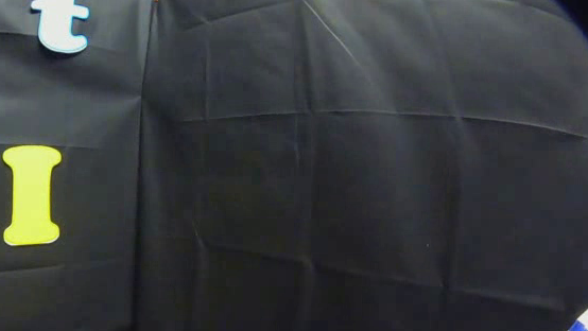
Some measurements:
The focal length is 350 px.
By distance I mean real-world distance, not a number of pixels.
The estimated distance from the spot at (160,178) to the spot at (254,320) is twenty-two inches.
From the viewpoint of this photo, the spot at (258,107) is thirty-three inches away.
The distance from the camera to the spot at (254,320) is thirty inches.
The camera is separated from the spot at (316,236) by twenty-eight inches.
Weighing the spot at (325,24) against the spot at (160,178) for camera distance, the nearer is the spot at (325,24).
